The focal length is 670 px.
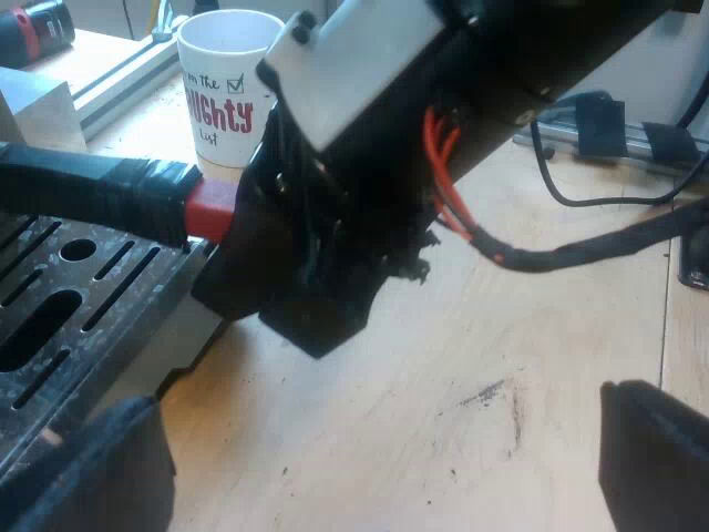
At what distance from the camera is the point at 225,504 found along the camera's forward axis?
1.053 feet

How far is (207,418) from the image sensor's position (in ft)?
1.169

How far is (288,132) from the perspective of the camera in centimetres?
21.9

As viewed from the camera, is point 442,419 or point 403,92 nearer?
point 403,92

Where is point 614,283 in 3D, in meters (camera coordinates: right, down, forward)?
(0.167, 0.000, 0.451)

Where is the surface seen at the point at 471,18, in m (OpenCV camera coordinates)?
(0.030, -0.073, 0.187)

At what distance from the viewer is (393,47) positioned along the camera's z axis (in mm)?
196

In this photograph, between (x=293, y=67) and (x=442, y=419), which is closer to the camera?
(x=293, y=67)

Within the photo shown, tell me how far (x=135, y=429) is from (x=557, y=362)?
329mm

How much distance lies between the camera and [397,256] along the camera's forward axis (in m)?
0.241

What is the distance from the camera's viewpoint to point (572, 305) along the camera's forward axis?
0.434 metres

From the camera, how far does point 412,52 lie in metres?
0.194

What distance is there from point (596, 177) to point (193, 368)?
35.2cm

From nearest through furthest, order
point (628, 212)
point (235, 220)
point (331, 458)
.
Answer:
point (235, 220) < point (331, 458) < point (628, 212)

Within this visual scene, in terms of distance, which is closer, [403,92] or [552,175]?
[403,92]

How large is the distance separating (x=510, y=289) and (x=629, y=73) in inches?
40.04

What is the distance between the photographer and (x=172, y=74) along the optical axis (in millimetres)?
639

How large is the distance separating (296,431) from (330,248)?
0.495 feet

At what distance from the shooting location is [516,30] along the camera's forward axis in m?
0.183

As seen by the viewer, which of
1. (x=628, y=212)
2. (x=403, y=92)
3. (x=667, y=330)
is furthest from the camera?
(x=628, y=212)

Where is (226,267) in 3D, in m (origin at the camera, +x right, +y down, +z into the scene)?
(-0.050, -0.006, 0.247)

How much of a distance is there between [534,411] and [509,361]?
0.036 meters

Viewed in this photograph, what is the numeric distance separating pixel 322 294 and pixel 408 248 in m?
0.035
